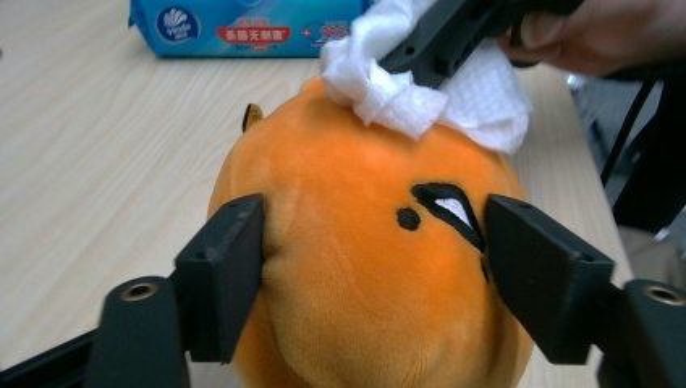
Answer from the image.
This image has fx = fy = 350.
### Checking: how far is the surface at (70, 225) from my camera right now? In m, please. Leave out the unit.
0.199

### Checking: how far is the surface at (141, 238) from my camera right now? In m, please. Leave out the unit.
0.194

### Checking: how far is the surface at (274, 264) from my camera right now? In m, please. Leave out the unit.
0.082

